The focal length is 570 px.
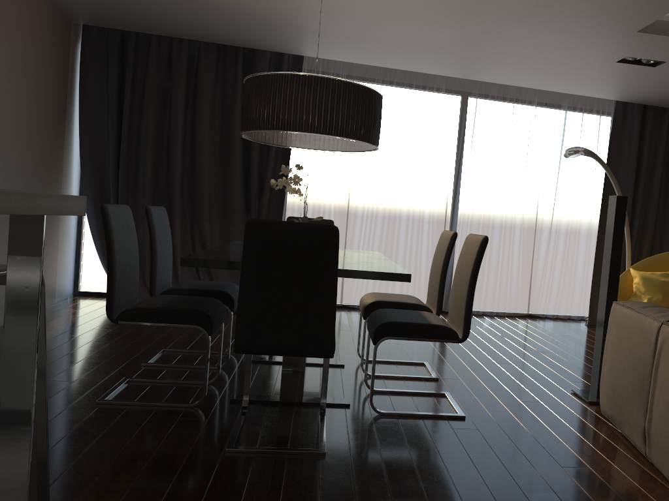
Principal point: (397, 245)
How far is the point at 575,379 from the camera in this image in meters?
4.02

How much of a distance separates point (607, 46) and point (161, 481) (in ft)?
13.9

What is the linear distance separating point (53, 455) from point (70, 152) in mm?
3882

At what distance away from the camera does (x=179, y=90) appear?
5443 mm

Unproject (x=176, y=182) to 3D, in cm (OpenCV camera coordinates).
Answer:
(-210, -59, 546)

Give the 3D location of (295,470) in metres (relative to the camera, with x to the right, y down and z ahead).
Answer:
(-0.40, 0.88, 2.24)

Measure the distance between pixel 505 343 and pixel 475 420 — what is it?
84.9 inches

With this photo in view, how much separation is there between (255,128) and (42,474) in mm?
1920

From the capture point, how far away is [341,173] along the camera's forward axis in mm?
6089

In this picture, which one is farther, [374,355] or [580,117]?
[580,117]

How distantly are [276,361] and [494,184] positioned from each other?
3.65m

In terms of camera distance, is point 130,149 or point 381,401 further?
point 130,149

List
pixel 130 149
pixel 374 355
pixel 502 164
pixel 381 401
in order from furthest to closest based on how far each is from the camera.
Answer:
pixel 502 164
pixel 130 149
pixel 381 401
pixel 374 355

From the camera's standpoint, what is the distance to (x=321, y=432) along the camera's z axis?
261 centimetres

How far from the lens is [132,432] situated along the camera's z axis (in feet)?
8.09

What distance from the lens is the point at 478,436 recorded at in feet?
9.10

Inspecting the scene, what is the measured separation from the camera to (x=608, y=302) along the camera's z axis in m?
3.52

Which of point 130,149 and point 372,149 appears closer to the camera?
point 372,149

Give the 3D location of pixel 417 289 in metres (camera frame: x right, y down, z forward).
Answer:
(0.22, 0.50, 6.38)

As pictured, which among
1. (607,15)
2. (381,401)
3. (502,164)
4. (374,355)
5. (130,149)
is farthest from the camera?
(502,164)

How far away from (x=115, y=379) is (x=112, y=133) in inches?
121

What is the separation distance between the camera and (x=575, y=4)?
12.3ft

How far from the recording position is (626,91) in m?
5.82
